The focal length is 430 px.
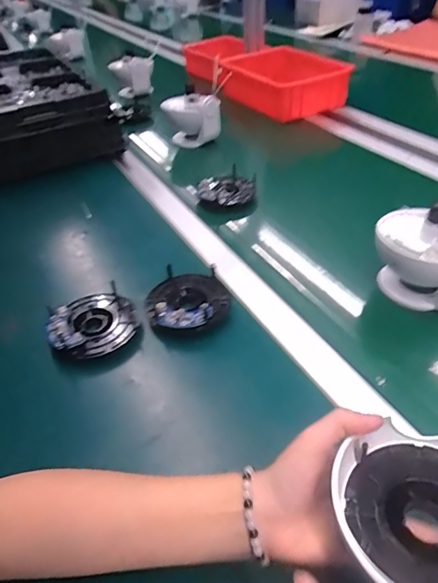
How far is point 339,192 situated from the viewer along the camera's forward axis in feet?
4.004

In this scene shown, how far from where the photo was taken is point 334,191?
1225 mm

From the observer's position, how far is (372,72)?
4.915ft

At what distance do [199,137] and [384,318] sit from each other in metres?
0.547

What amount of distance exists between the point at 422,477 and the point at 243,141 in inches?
38.98

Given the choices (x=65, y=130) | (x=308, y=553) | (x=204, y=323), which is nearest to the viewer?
(x=308, y=553)

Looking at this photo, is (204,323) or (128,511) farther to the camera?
(204,323)

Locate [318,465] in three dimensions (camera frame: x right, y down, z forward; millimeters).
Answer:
(64, 112, 275)

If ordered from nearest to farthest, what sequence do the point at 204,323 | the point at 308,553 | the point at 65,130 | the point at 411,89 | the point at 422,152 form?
the point at 308,553, the point at 204,323, the point at 65,130, the point at 422,152, the point at 411,89

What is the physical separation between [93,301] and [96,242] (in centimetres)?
16.2

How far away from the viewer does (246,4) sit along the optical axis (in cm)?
99.6

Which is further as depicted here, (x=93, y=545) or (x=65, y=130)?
(x=65, y=130)

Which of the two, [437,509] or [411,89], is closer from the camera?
[437,509]

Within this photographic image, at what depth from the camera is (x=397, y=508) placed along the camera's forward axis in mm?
270

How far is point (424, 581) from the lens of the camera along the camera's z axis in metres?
0.237

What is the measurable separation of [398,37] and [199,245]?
1054 mm

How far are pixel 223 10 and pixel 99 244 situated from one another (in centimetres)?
207.0

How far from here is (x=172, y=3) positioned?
2265 millimetres

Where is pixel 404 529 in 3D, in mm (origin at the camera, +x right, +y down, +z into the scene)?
(113, 146, 261)

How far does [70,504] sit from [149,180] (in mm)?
785

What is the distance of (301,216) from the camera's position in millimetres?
1303

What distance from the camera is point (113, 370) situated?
0.473 metres

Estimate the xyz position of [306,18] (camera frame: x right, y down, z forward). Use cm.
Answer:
(33.6, -105.3, 164.7)
